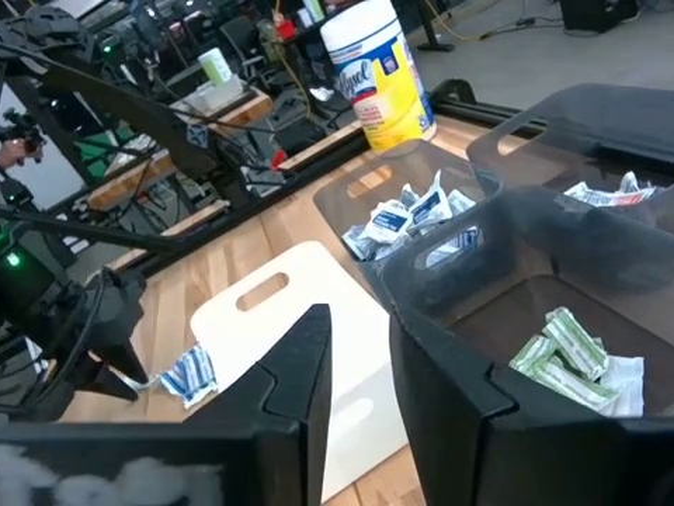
Alignment to the small packet seen at column 586, row 356, two components please: lateral and vertical. [cm] Round it.
Answer: 16cm right, 11cm down
The small packet seen at column 586, row 356: still ahead of the fingertips after they advance 9.3cm in the direction they face?
Answer: yes
